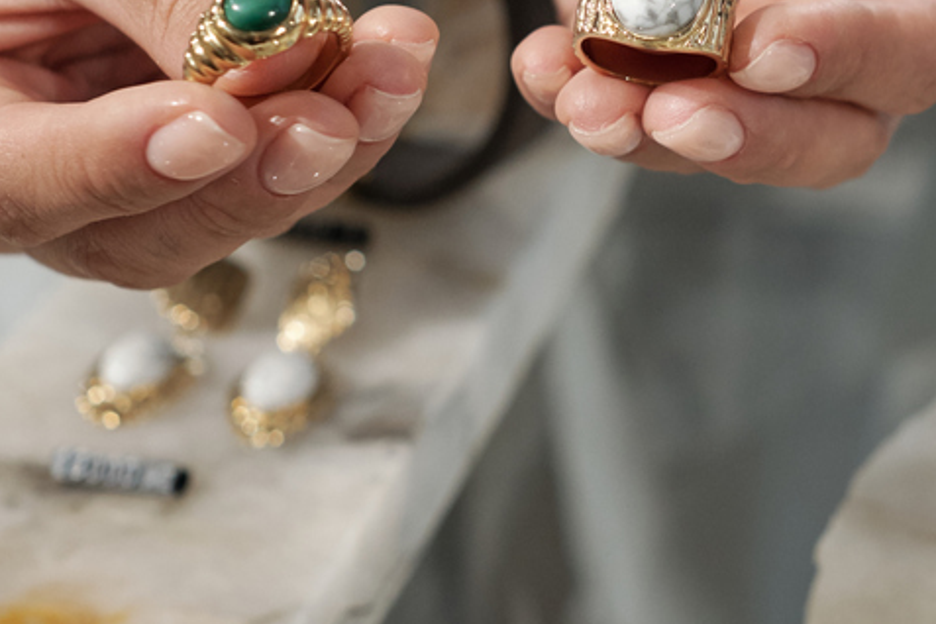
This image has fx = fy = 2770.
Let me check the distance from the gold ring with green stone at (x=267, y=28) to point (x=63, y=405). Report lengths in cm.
17.3 centimeters.
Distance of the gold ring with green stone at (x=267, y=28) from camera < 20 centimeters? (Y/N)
N.
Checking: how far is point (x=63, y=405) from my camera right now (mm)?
520 millimeters.
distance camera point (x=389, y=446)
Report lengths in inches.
20.0 inches.
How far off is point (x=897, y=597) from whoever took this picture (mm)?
467 millimeters.
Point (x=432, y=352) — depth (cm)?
53.8 centimeters.
